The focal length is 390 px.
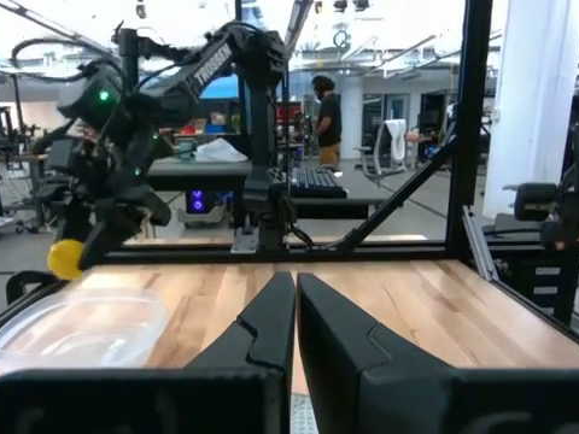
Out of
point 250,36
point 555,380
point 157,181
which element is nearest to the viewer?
point 555,380

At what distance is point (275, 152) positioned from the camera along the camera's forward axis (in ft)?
2.393

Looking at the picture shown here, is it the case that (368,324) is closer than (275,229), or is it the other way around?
(368,324)

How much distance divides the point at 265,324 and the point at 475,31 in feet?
2.486

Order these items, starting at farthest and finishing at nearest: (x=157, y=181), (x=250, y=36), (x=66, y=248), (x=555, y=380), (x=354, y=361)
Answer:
(x=157, y=181), (x=250, y=36), (x=66, y=248), (x=354, y=361), (x=555, y=380)

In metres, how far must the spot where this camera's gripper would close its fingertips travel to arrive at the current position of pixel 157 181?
1.161

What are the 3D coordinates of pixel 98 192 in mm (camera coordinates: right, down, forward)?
(-219, -28, 431)

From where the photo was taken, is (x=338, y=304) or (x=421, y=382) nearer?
(x=421, y=382)

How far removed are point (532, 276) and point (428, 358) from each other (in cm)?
92.2

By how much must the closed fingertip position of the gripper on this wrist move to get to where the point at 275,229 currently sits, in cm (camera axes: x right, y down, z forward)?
(-3.3, 0.7, 72.5)

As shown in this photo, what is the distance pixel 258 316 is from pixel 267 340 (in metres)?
0.010

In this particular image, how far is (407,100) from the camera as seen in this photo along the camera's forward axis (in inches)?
186.45

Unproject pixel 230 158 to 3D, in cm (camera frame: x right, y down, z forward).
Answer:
(-20.6, -20.3, 134.9)

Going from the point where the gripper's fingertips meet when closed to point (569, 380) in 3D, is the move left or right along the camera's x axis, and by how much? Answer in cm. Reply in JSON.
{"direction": "right", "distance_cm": 2.4}

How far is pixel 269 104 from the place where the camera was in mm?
691

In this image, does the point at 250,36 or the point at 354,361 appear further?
the point at 250,36

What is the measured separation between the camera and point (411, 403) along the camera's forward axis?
43 mm

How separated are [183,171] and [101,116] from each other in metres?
0.777

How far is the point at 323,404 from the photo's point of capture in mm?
77

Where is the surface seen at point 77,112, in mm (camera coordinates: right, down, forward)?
(-231, -114, 407)

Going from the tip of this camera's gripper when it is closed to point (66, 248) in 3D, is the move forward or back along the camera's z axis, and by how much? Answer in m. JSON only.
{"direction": "forward", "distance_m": 0.312}

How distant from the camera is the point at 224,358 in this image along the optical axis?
0.197ft

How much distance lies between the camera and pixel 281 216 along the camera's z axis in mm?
781

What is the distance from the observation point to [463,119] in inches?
28.41

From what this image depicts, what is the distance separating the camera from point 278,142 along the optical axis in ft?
2.405

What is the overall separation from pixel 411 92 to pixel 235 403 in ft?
16.772

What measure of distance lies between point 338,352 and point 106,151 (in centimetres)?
43.6
